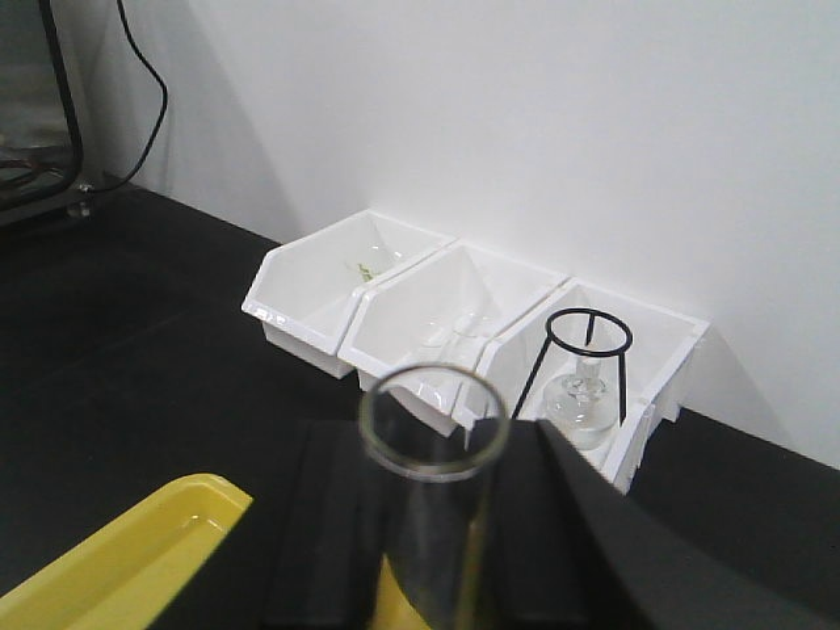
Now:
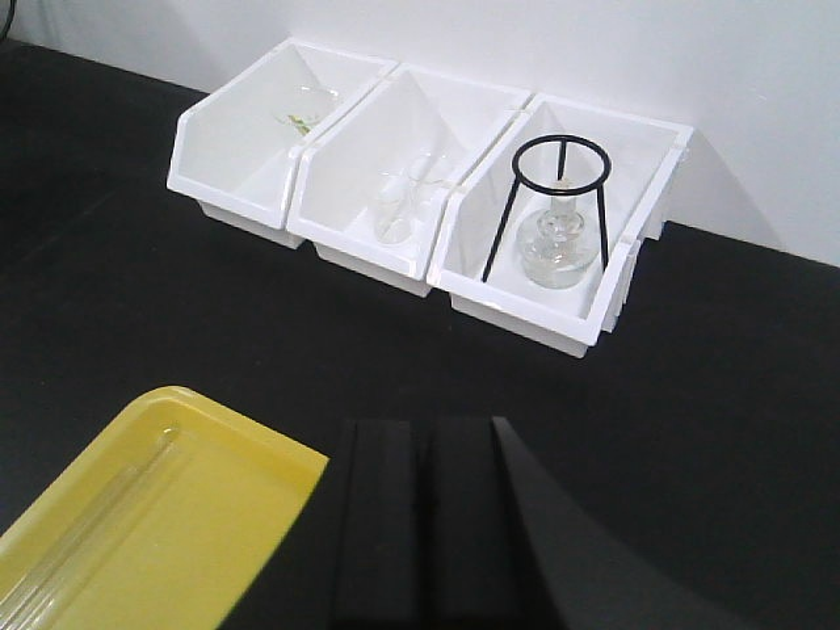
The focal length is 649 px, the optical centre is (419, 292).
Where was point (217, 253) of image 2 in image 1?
[270, 372]
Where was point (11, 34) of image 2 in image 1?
[133, 179]
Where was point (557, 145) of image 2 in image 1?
[586, 317]
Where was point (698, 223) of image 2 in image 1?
[713, 413]
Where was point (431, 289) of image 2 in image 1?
[455, 427]
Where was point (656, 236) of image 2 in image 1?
[673, 419]
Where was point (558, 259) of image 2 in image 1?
[580, 418]
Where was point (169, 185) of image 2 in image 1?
[243, 307]
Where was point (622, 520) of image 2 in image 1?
out of view
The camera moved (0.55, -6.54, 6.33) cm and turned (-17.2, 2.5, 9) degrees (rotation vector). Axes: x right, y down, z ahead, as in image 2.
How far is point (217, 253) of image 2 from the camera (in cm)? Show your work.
Same point in image 1: (270, 372)
Lens distortion: small
With the camera's turn undone = (270, 372) rotated by (17.2, -2.5, -9) degrees = (238, 201)
Shift in y = 201 − 253 = -52 px
Pixels from centre = 201 − 292 = -91 px
Depth = (focal length × move down − pixels from centre × move ahead) ÷ shift = (649 × (-6.54) − (-91) × 6.33) ÷ (-52) = (-4244.46 − (-576.03)) ÷ (-52) = -3668.43 ÷ (-52) = 70.5 cm
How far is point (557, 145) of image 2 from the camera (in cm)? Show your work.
Same point in image 1: (586, 317)
Lens distortion: small
With the camera's turn undone = (586, 317) rotated by (17.2, -2.5, -9) degrees = (548, 94)
Shift in y = 94 − 145 = -51 px
Pixels from centre = 94 − 292 = -198 px
Depth = (focal length × move down − pixels from centre × move ahead) ÷ shift = (649 × (-6.54) − (-198) × 6.33) ÷ (-51) = (-4244.46 − (-1253.34)) ÷ (-51) = -2991.12 ÷ (-51) = 58.6 cm
